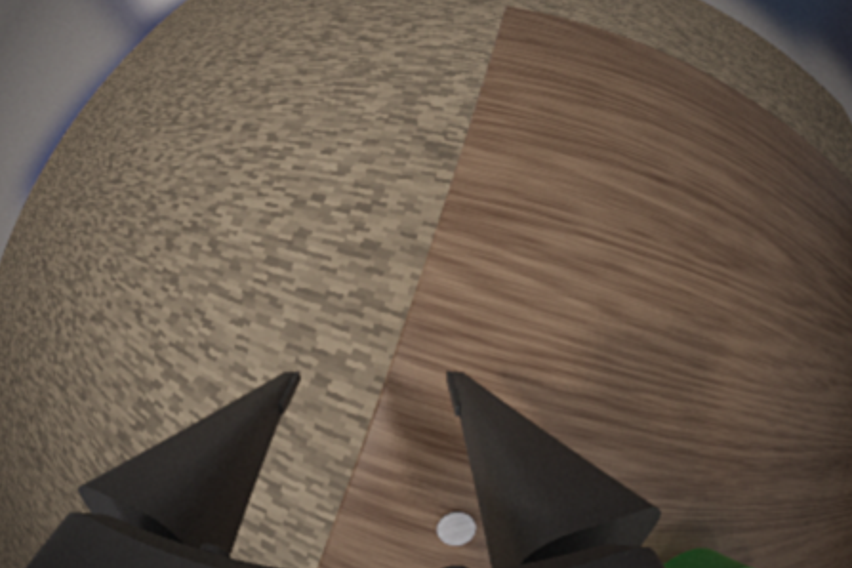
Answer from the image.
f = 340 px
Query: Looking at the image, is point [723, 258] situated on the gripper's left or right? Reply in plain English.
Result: Should be right.
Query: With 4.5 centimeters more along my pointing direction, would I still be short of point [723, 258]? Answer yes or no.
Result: yes
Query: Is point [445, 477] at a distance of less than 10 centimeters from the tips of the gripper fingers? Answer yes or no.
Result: yes
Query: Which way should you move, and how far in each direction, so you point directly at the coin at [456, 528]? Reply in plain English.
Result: Jog 4.2 centimeters to the right and 9.9 centimeters down.
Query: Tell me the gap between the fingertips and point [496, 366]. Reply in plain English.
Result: 8.2 centimeters.
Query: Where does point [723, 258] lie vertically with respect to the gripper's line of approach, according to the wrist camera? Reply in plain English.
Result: About 4.3 centimeters up.
